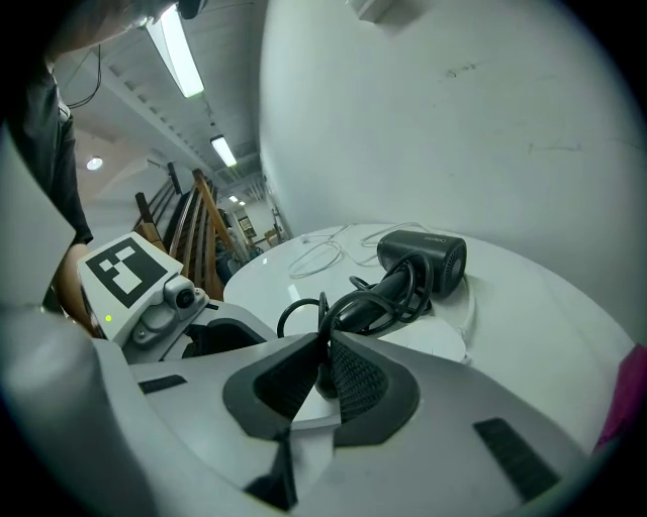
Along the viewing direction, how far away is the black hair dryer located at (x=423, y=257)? 15.0 cm
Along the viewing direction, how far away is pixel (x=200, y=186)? 212.7 cm
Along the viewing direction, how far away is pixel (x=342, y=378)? 8.5 cm
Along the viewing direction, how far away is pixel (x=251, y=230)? 367.8 cm
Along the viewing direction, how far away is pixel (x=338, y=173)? 62.2 cm
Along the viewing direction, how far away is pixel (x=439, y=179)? 26.3 cm
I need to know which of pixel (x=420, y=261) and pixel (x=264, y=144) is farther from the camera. Pixel (x=264, y=144)
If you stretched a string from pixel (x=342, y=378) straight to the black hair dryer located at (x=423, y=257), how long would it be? 14.2 cm
